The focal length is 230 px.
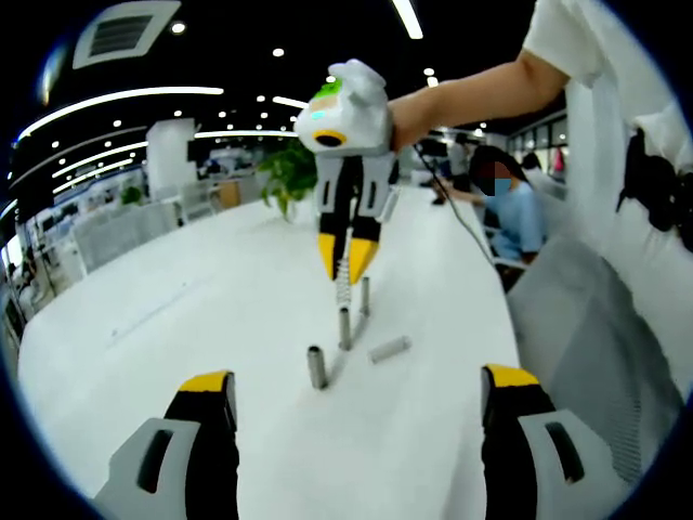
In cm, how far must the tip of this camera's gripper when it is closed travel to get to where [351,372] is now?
13.5

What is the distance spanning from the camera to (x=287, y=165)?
0.648 meters

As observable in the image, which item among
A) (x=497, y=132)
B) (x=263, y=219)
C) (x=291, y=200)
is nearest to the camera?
(x=291, y=200)

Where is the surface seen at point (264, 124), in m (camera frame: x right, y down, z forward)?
(-2.428, -3.852, 5.062)

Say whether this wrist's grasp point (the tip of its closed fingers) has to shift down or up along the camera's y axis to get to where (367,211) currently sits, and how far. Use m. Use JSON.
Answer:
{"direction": "up", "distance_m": 0.108}

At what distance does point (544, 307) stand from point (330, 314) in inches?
13.00

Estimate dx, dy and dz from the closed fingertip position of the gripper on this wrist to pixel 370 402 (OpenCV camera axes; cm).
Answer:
(1.3, 7.8, 8.5)

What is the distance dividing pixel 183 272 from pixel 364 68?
0.545 m

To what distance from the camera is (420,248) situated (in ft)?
1.855

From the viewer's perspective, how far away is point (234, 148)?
463.4 cm

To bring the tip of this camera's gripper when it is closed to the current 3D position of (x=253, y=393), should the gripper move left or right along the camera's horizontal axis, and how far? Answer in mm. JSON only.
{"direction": "left", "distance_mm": 110}

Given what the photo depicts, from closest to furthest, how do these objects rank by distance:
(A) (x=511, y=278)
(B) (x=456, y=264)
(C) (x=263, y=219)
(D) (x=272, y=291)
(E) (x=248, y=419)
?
(E) (x=248, y=419), (D) (x=272, y=291), (B) (x=456, y=264), (C) (x=263, y=219), (A) (x=511, y=278)

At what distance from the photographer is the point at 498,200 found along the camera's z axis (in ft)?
3.423

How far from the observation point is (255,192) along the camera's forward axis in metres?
4.084

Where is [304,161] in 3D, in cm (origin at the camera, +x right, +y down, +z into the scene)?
(-14.7, -31.0, 62.9)

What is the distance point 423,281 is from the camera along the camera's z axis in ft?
1.368

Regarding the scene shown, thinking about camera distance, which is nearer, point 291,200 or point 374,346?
point 374,346

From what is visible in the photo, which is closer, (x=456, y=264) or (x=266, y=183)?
(x=456, y=264)

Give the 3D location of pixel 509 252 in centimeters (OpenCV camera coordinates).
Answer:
(77.4, -6.4, 96.0)

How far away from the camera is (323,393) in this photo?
0.210 metres

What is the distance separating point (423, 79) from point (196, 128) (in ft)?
17.314

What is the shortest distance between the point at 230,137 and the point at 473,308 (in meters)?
6.222

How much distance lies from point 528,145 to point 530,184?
4831mm

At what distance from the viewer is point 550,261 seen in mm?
274

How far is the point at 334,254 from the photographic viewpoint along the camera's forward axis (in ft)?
0.750

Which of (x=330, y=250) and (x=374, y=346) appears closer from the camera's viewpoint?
(x=330, y=250)

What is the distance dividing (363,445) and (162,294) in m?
0.459
